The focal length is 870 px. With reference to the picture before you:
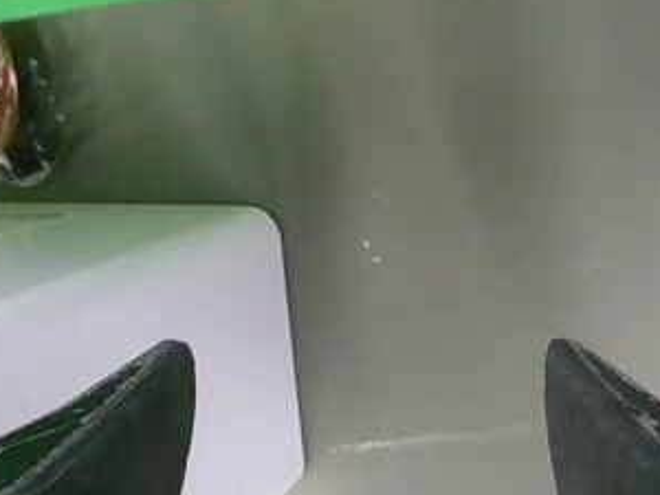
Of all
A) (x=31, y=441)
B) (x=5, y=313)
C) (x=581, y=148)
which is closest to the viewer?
(x=31, y=441)

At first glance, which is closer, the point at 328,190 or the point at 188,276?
the point at 188,276

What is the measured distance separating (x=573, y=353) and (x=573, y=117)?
0.318 feet

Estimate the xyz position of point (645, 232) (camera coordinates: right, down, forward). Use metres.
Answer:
(0.079, -0.004, 0.212)

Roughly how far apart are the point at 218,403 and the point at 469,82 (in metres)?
0.107

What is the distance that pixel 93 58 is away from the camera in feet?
0.901

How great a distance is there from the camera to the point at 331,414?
26.9 centimetres

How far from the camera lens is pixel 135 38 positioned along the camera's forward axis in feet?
0.873

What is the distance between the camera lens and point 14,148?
0.974 ft

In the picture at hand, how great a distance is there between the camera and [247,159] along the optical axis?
259mm

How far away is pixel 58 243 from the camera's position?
22.0 centimetres

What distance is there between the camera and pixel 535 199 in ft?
0.729

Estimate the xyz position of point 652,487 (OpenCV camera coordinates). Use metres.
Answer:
(0.034, 0.025, 0.089)

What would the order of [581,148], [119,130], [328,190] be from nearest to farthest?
[581,148] → [328,190] → [119,130]

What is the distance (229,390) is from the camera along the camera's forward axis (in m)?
0.236

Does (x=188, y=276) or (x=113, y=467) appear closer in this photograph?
(x=113, y=467)

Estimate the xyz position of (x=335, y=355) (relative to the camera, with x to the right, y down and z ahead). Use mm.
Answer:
(2, 33, 262)

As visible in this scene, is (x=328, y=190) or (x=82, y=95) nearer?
(x=328, y=190)

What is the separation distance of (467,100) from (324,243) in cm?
6.1

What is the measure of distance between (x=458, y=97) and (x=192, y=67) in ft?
0.274

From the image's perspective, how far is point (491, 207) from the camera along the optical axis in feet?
0.749

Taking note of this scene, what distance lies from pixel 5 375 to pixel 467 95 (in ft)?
0.425

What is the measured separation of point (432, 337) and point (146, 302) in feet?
0.278
